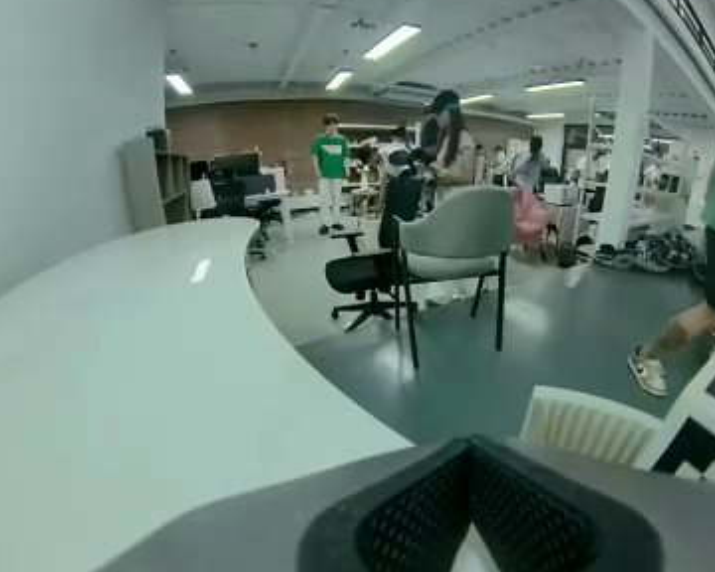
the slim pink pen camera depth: Slim pink pen not found.
